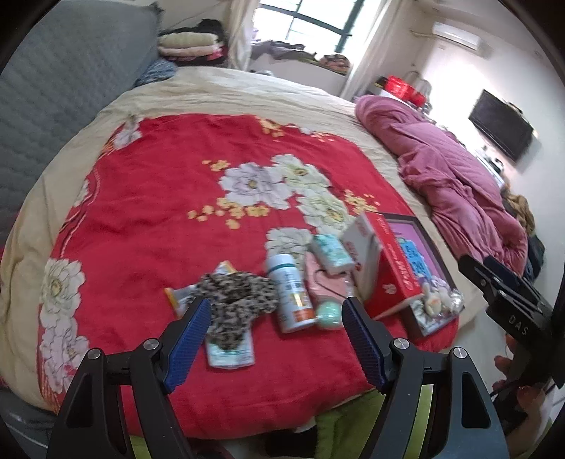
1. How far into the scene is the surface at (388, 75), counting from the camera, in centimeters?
~228 cm
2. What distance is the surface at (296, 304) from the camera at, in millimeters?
~276 mm
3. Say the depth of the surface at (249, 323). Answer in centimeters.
~25 cm
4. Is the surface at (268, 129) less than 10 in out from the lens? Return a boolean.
false
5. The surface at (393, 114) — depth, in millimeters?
~905 mm
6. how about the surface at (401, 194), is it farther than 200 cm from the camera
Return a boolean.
false
